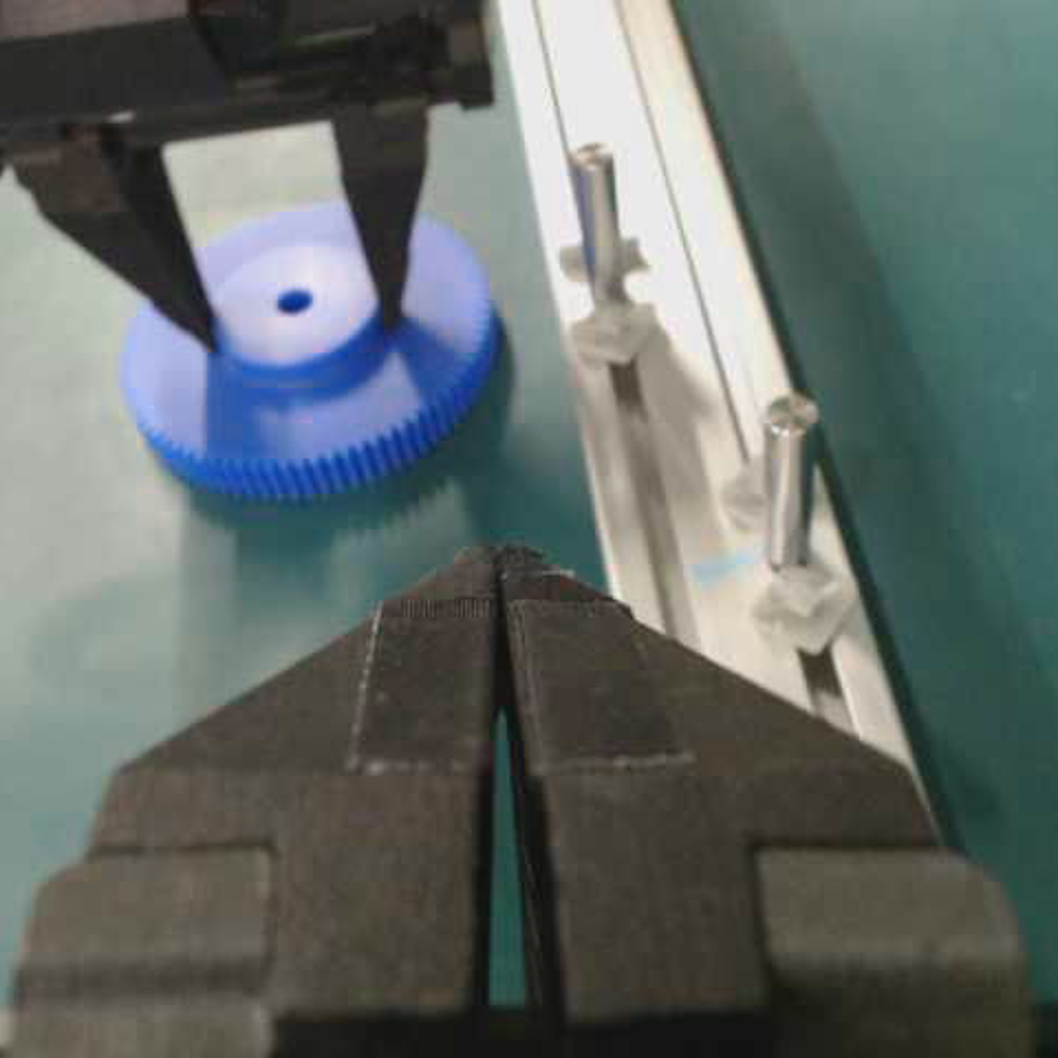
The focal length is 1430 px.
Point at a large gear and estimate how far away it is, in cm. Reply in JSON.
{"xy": [316, 402], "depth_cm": 43.4}
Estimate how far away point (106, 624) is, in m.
0.413
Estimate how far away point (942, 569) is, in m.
0.380
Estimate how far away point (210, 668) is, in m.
0.397
